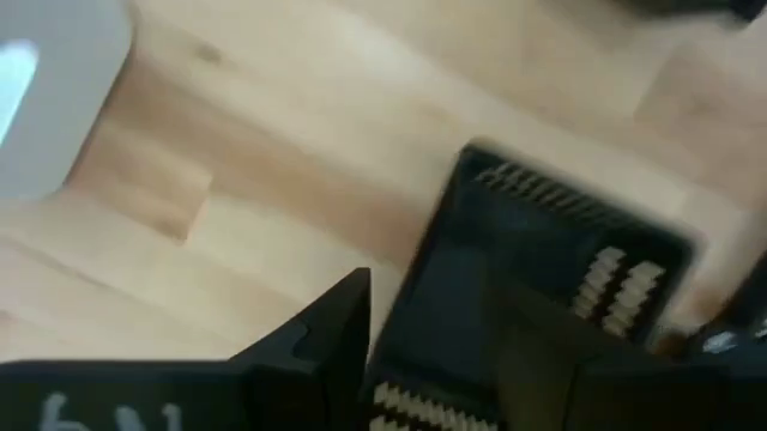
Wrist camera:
Q: How far to the left or right of where the gripper is pointing is the black basket at (518, 223)? A rough figure will do.
A: Right by 6 cm
Q: Tool tip moves 8 cm along its heading. Still short of the black basket at (518, 223) afterwards?
A: Yes
